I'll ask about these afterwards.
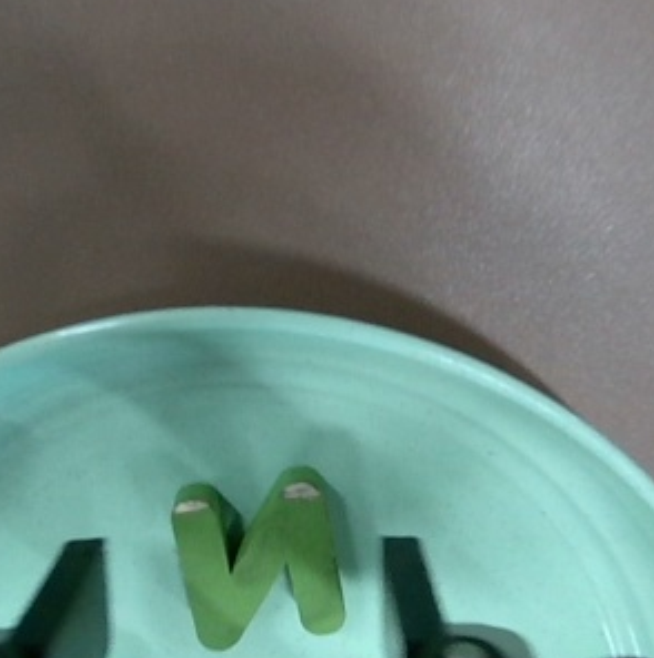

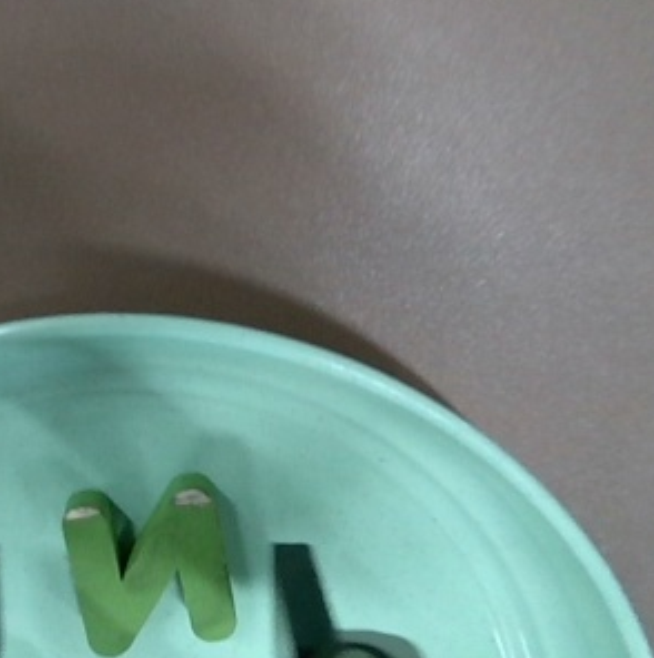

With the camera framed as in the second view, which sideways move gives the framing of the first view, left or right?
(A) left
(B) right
(A) left
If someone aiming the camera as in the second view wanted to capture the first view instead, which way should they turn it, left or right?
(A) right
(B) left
(B) left
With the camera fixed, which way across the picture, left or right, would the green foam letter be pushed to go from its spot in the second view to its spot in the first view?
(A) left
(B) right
(B) right
